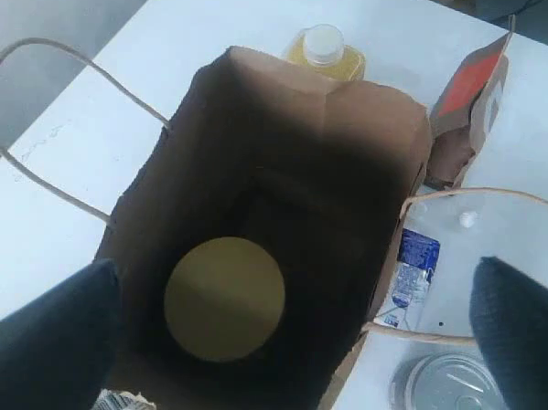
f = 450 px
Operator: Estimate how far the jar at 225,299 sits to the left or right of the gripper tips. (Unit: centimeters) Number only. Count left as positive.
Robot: 5.2
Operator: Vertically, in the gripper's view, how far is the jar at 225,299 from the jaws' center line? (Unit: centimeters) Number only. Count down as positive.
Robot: 13.8
